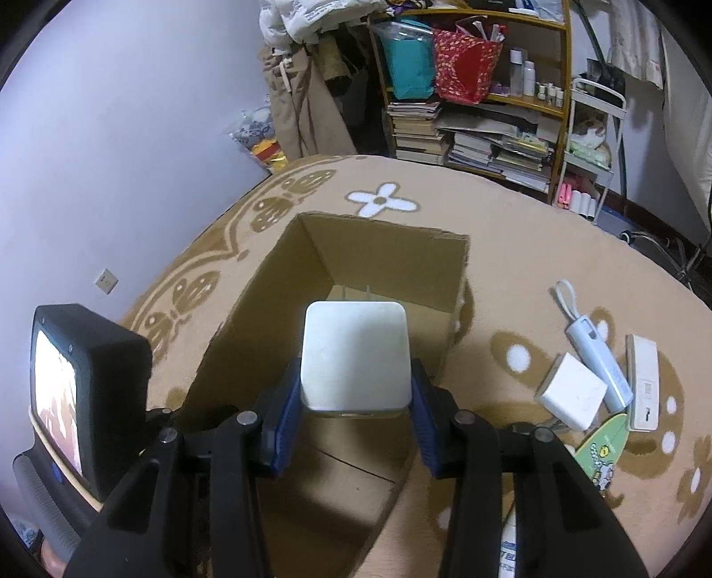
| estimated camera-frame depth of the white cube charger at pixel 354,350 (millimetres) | 110 |
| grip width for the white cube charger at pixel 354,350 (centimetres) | 4.4 |
